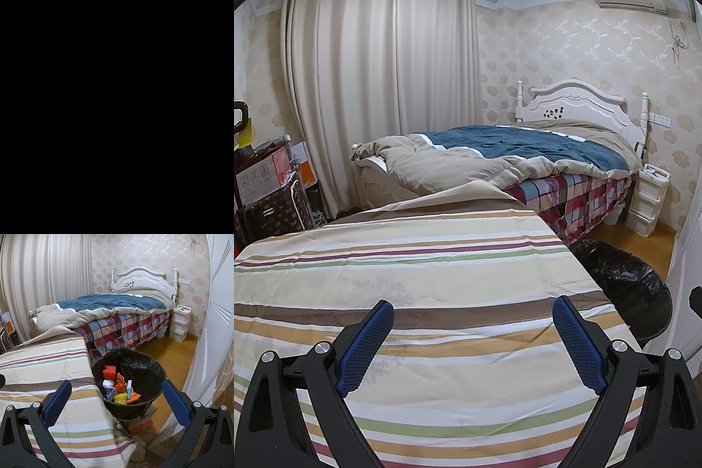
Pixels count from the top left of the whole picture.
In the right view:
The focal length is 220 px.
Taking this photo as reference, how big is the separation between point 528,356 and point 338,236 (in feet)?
1.325

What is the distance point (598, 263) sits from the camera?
1.500 ft

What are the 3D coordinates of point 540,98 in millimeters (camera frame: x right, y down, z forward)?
(827, -1567, 2105)

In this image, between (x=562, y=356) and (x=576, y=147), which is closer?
(x=562, y=356)

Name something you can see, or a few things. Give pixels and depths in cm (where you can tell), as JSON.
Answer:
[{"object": "trolley", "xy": [261, 180]}, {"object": "bin", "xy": [628, 284], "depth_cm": 40.3}, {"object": "striped cloth", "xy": [412, 273], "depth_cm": 30.1}]

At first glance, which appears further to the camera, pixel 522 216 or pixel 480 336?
pixel 522 216

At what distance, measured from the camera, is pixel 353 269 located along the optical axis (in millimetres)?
310

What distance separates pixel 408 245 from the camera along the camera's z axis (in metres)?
0.362

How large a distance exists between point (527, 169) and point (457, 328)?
1.762 feet

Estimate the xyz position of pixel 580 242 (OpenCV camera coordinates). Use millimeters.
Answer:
(256, 18, 459)

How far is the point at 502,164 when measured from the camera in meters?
0.598

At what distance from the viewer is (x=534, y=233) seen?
38.2 cm

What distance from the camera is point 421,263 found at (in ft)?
1.058

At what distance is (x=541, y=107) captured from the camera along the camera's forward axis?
2135 millimetres

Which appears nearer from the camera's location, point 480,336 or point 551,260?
point 480,336

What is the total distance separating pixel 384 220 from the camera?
437 millimetres

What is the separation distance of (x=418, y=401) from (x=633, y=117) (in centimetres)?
236.0

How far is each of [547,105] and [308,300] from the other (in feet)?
8.643
